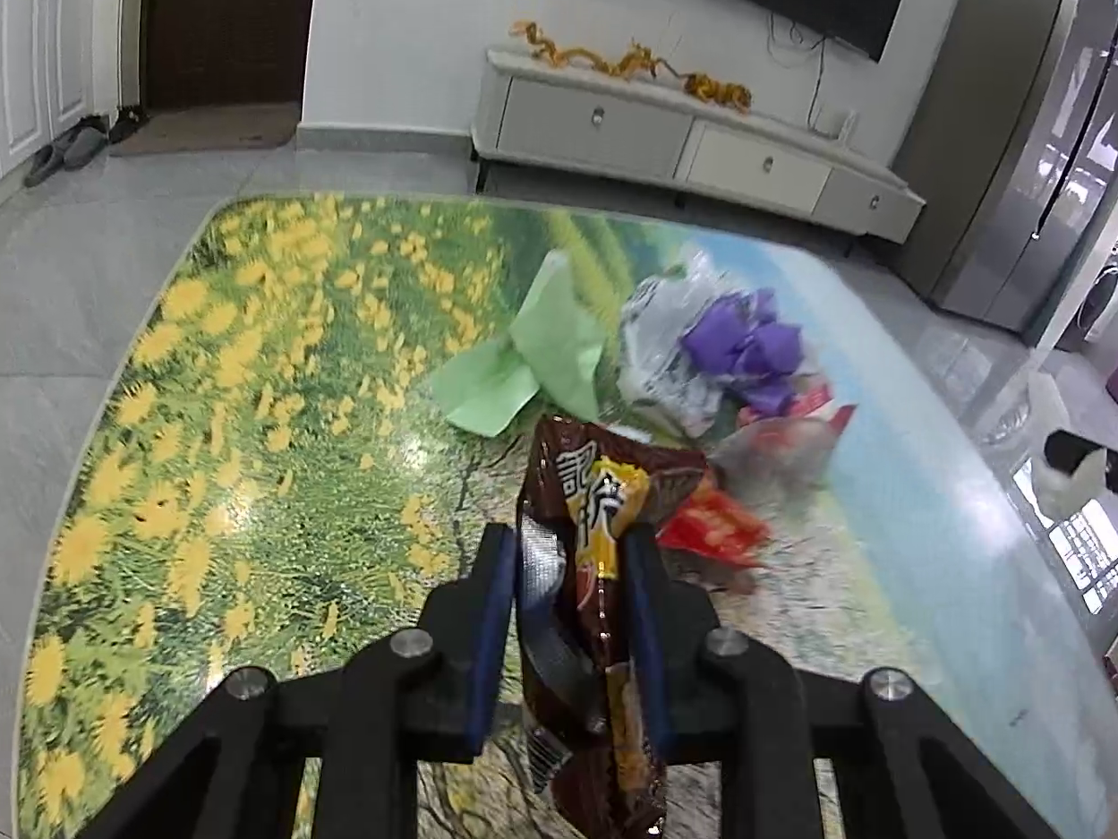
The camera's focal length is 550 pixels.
Which side of the image centre is crowded by the steel refrigerator, left or right? Answer: right
Would the steel refrigerator appear on the right or left if this photo were shown mirrored? Answer: left
If a radar at the camera scanned the scene, which of the steel refrigerator or the brown wrapper would give the shorter echo delay? Answer: the brown wrapper
For the steel refrigerator and the brown wrapper to be equally far from the camera by moving only the steel refrigerator, should the steel refrigerator go away from the camera or toward the camera? Answer: toward the camera
